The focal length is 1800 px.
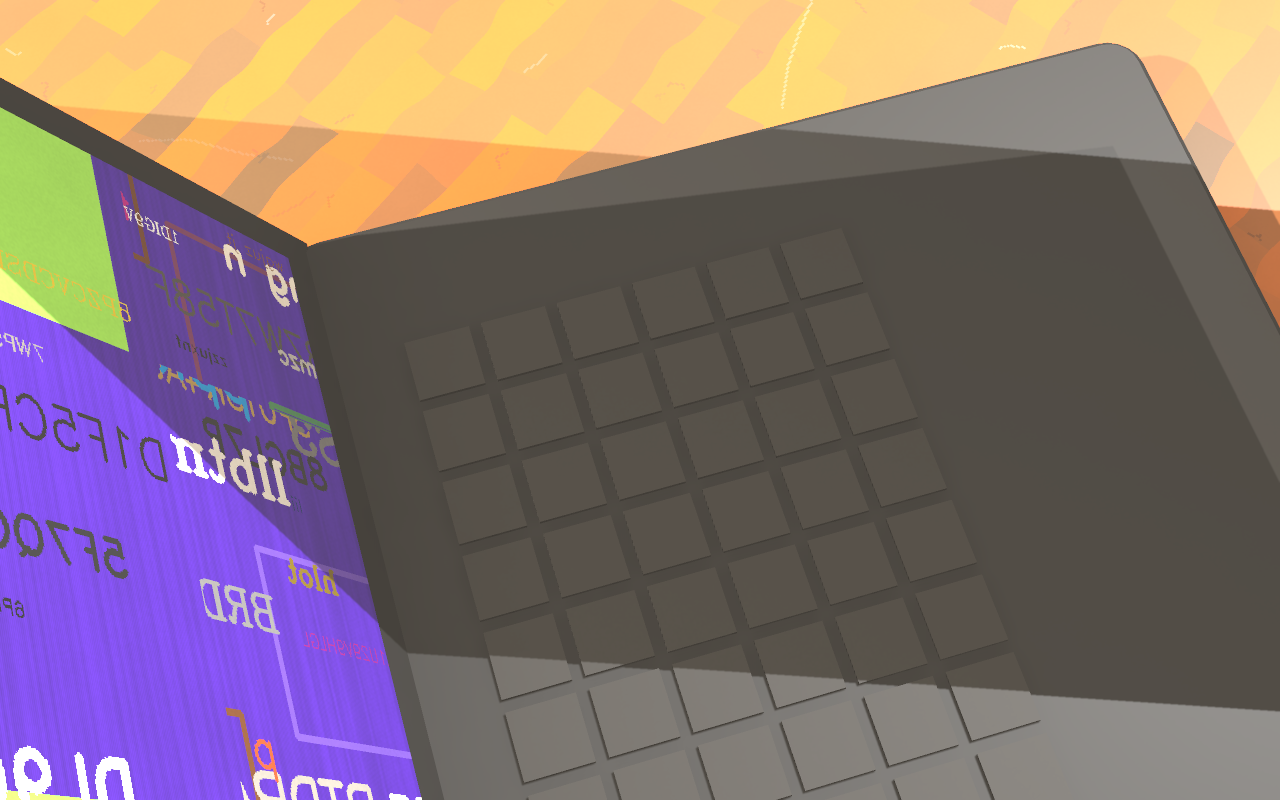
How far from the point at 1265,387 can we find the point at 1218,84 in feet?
0.318

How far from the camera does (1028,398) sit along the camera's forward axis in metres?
0.426

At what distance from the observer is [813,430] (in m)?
0.422

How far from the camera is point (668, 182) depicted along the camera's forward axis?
0.453m

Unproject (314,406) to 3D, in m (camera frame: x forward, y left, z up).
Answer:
(0.412, 0.074, -0.001)

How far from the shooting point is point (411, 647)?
40.0 centimetres

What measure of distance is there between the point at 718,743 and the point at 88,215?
17.2 centimetres

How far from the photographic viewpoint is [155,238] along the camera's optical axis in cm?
38.5

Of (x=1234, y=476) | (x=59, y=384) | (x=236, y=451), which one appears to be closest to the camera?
(x=59, y=384)

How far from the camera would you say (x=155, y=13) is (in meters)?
0.492

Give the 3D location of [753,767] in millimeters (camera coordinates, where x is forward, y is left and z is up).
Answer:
(387, -24, -79)

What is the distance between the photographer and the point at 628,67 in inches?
19.02

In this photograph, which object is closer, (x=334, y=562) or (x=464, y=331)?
(x=334, y=562)

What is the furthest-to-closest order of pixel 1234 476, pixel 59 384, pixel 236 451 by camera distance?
pixel 1234 476 > pixel 236 451 > pixel 59 384

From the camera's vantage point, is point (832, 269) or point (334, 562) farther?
point (832, 269)

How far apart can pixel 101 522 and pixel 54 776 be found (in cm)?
5.5

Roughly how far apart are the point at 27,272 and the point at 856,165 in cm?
20.8

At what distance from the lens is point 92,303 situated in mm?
354

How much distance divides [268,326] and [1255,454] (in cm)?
23.0

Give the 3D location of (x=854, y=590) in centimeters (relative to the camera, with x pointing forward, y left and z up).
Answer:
(40.4, -4.8, -4.3)

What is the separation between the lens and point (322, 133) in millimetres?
475

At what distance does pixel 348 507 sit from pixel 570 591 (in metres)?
0.053

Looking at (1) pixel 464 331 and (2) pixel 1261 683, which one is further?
(1) pixel 464 331
